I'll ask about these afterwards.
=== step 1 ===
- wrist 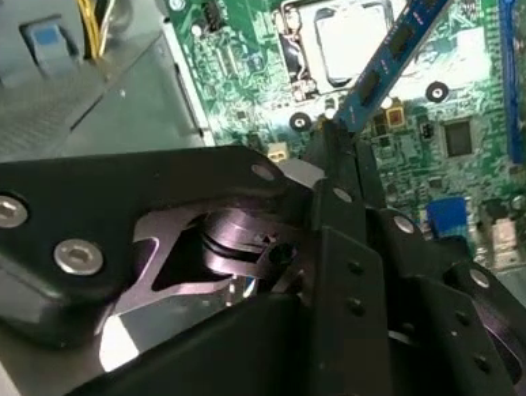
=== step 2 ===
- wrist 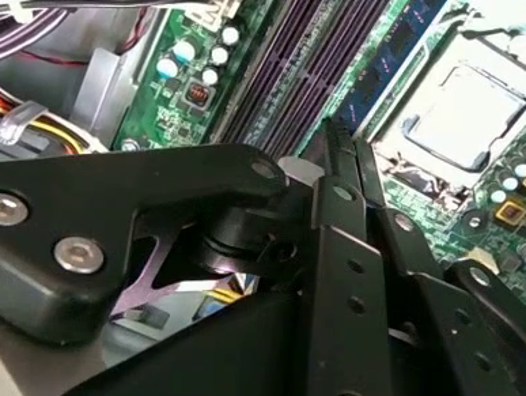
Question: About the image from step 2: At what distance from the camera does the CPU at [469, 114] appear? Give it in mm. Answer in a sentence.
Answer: Its depth is about 206 mm.

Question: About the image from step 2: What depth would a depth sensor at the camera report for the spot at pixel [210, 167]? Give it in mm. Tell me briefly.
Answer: 106 mm, roughly.

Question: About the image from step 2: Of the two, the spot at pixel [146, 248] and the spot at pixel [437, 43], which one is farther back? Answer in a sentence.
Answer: My answer is the spot at pixel [437, 43].

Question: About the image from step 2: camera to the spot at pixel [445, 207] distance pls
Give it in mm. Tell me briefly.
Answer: Estimated at 233 mm.

